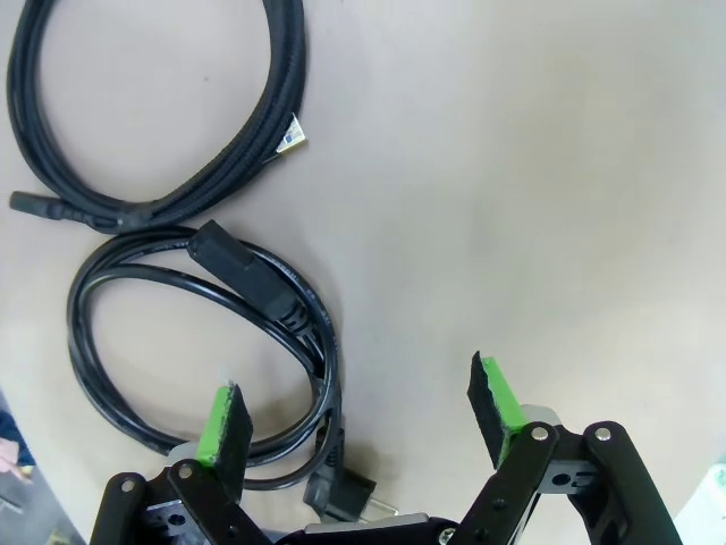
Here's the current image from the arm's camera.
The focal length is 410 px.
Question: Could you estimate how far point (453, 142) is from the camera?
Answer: 15.9 centimetres

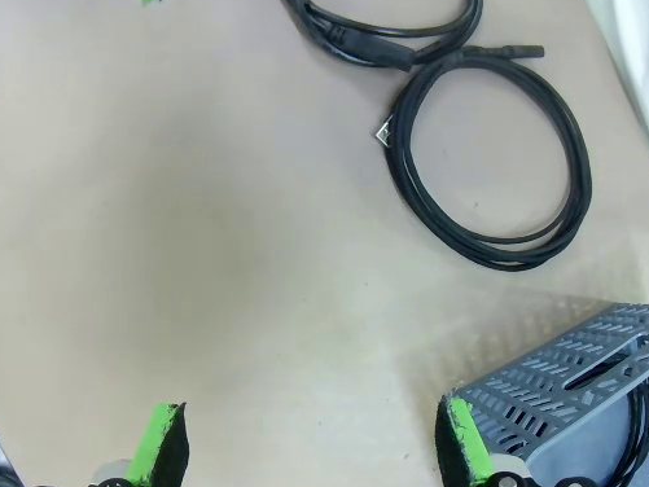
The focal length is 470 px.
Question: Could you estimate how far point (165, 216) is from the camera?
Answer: 28.9 centimetres

